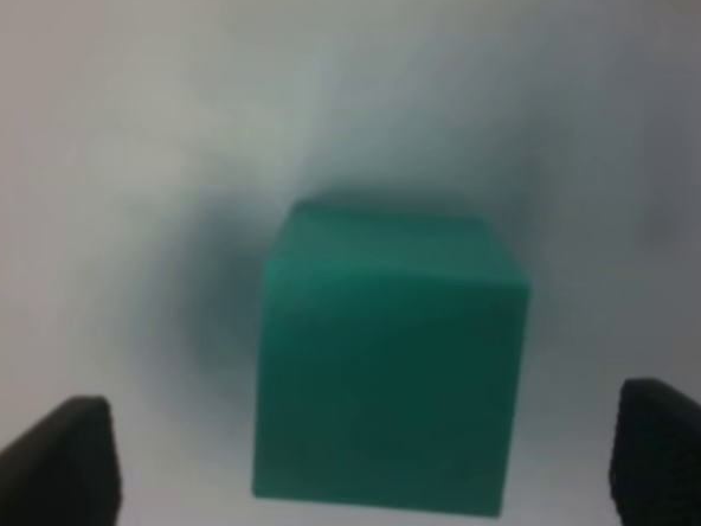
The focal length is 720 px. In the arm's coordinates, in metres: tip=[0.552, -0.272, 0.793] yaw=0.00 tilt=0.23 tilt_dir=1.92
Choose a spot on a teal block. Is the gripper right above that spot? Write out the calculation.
Teal block: pixel (390, 360)
Going straight down, the gripper lands at: (349, 422)
Gap right in the image ≈ 0.006 m
Gap up in the image ≈ 0.014 m
Image right, in the arm's axes = (cos(yaw), sin(yaw)) = (cos(0.00), sin(0.00)) = (1.000, 0.000)
Image up, in the arm's axes = (-sin(yaw), cos(yaw)) = (0.000, 1.000)
Move = gap right × image right + gap up × image up = 0.006 × (1.000, 0.000) + 0.014 × (0.000, 1.000) = (0.006, 0.014) m
New position = tip + move = (0.552, -0.272) + (0.006, 0.014) = (0.558, -0.258) m
Distance to move = √(0.006² + 0.014²) = 0.015 m
Lined up (within 0.02 m)? 0.015 < 0.02, so yes
